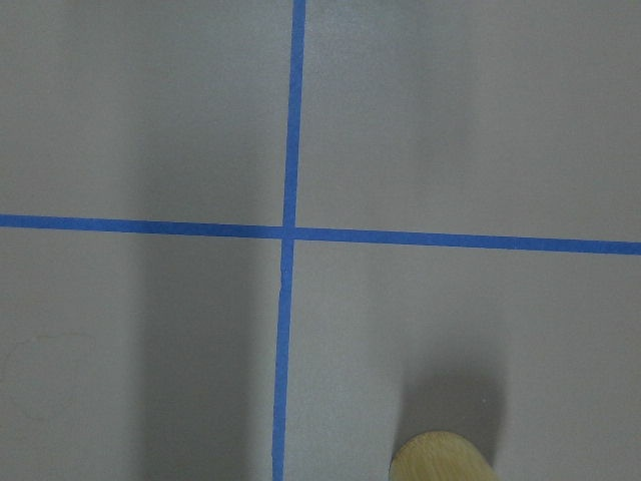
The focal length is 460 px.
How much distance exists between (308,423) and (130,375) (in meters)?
0.149

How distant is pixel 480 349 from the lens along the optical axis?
36.9 centimetres

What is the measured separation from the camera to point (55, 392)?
376 millimetres

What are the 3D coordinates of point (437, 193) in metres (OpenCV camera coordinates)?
(0.091, -0.036, 0.367)

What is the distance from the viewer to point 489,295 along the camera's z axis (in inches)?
14.49

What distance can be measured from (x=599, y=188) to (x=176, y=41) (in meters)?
0.354

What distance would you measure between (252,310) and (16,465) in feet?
0.771

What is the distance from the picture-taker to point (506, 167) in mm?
365

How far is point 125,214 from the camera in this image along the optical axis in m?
0.372

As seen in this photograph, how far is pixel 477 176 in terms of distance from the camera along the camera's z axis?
0.366m

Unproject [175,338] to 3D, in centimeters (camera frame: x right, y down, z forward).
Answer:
(-11.8, 8.0, 37.3)

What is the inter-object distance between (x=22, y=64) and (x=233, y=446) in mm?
351

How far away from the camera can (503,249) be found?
36.7 centimetres

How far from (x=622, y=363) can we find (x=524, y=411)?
8.7 cm

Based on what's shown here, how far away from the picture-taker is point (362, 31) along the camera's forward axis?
1.196 feet

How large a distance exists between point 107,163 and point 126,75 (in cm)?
7.2

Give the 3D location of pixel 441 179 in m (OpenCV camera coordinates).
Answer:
(0.094, -0.047, 0.366)

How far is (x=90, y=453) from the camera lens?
377 mm
